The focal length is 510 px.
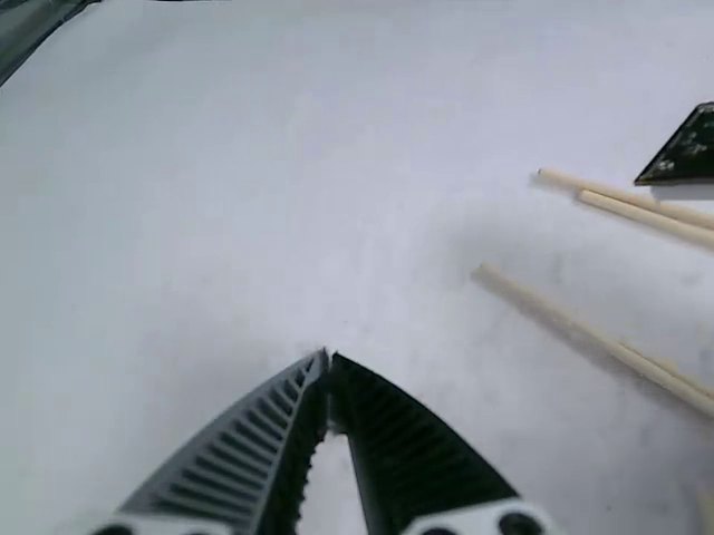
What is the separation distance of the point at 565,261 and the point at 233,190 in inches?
6.13

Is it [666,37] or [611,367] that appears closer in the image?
[611,367]

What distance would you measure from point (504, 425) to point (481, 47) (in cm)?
19.7

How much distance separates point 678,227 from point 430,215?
0.099 meters

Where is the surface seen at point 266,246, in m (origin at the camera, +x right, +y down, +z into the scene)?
(-0.036, -0.006, 0.232)

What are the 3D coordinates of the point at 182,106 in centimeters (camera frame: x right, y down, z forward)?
(-9.2, -8.8, 28.9)

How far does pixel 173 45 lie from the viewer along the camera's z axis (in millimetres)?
318

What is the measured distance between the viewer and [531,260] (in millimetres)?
208

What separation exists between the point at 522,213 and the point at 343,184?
83mm

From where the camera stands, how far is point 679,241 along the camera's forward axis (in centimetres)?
20.3

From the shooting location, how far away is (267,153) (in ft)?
0.855

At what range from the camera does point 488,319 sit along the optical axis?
0.199 meters

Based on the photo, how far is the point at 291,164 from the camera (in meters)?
0.254

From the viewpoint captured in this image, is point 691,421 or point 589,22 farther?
point 589,22

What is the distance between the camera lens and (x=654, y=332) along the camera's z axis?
18.7 centimetres

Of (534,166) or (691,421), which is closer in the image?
(691,421)

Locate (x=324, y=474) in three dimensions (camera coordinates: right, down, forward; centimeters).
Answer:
(-0.7, 7.4, 17.7)

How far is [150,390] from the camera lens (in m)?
0.206

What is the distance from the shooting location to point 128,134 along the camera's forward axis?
0.932ft

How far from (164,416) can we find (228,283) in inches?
2.36

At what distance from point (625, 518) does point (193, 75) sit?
11.64 inches
